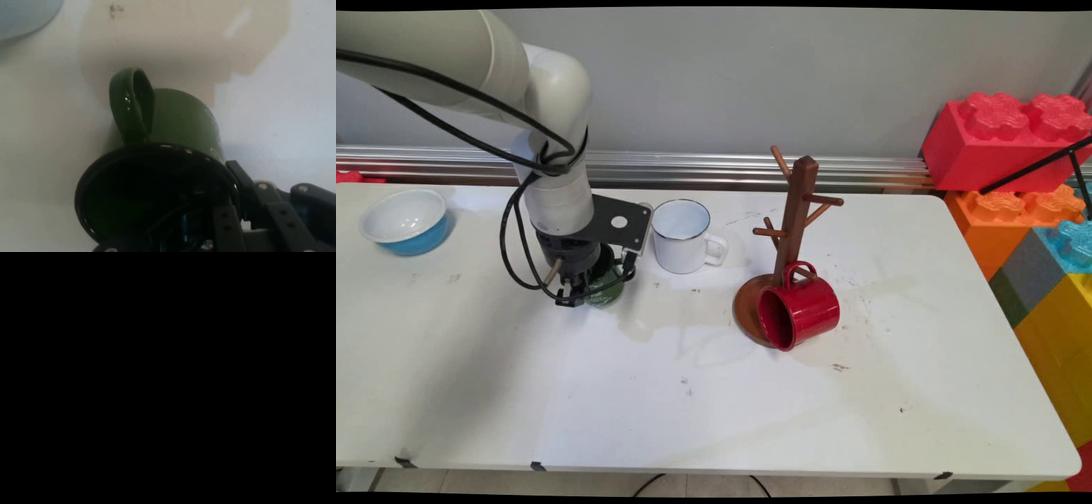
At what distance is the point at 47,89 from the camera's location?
0.251 metres

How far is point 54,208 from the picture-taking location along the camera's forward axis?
11.90 inches

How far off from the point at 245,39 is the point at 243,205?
121 mm

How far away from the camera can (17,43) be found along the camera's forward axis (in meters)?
0.237

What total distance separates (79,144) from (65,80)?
55mm

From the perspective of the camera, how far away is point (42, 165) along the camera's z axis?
0.282 meters

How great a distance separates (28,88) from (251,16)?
175 mm

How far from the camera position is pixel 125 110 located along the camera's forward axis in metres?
0.138

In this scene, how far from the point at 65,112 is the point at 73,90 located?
2.1cm

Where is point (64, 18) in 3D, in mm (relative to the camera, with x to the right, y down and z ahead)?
(-73, -75, 226)

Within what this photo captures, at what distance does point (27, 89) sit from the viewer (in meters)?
0.252

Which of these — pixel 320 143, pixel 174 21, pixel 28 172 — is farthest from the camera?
pixel 28 172

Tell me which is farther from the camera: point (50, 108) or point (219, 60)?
point (50, 108)

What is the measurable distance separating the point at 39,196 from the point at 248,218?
0.725 feet

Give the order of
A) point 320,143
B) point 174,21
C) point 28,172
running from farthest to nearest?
1. point 28,172
2. point 320,143
3. point 174,21

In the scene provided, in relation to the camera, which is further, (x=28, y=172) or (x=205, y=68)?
(x=28, y=172)

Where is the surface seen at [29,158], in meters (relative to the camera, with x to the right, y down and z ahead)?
(-0.121, 0.029, 0.280)

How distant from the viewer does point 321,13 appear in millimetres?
206

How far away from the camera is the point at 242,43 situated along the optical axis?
0.220 meters

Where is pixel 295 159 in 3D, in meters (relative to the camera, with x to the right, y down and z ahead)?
(0.101, 0.027, 0.253)

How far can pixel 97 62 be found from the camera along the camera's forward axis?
23.6 centimetres

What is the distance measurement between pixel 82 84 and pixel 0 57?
0.064m

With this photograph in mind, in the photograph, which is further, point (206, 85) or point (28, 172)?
point (28, 172)
